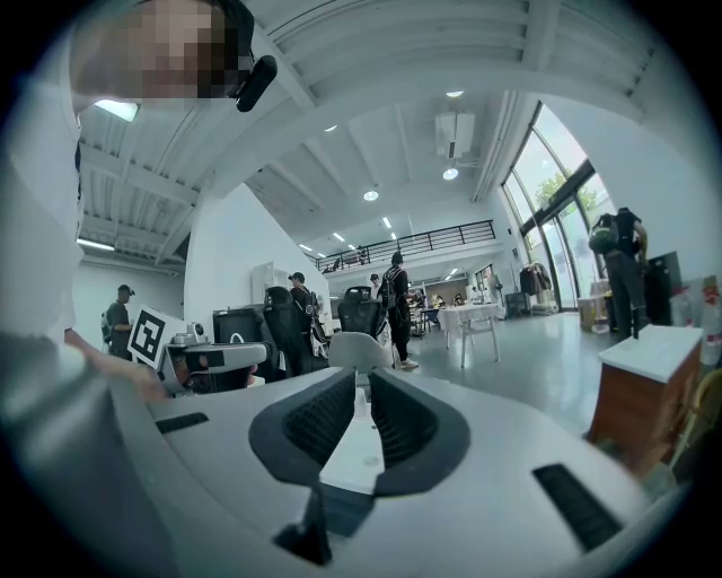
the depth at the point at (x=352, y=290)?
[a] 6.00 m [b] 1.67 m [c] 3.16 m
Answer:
b
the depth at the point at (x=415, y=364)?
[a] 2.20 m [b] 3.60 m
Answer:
a
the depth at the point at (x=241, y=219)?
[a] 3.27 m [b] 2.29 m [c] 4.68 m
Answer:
b
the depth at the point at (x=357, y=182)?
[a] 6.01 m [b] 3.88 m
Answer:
a
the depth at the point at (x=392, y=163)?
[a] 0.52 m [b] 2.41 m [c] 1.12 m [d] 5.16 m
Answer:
d
